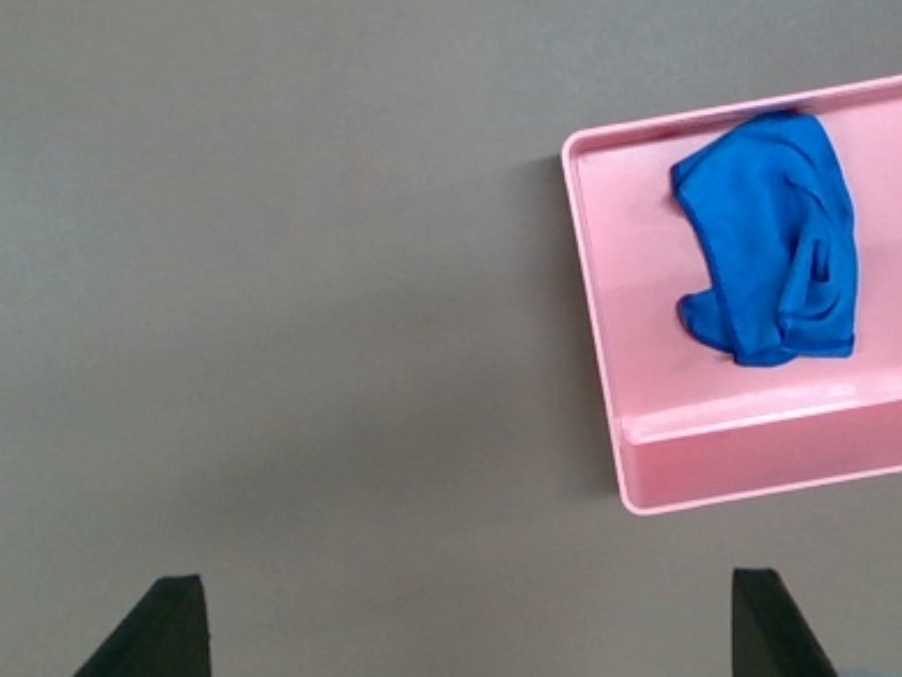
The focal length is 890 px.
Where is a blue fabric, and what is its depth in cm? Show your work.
Location: (765, 198)
Opposite edges: (702, 243), (853, 235)
Size in pixels = sqrt((853 - 702)**2 + (243 - 235)**2) = 151 px
Physical size ~ 10.1 cm
Distance = focal length * physical size / size in pixels = 890 * 10.1 / 151 = 59.5 cm
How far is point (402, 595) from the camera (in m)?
0.671
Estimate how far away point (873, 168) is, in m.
0.620
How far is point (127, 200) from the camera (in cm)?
63.5
